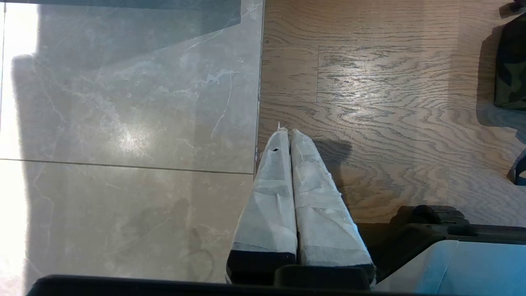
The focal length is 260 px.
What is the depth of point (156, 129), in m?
0.607
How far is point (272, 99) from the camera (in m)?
0.603
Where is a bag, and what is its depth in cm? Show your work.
Pixel: (511, 65)
Edges: (509, 21), (509, 108)
Apparent size = 108 - 21 = 87 px
Actual size ≈ 19.1 cm
Depth = focal length · actual size / apparent size = 260 · 19.1 / 87 = 57.1 cm
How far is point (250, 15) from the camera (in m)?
0.601
